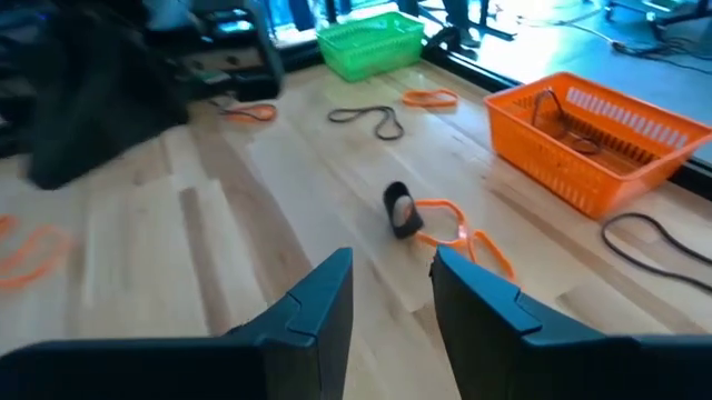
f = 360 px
* **fingertip distance (the orange basket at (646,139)) (mm):** 339
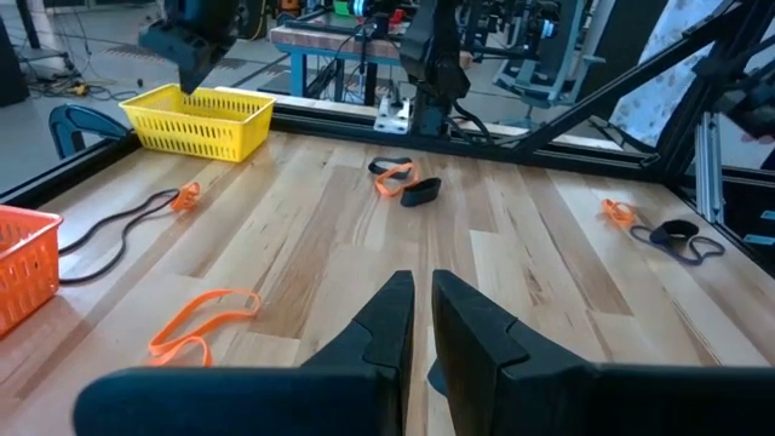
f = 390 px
* **fingertip distance (the orange basket at (28,225)) (mm):** 291
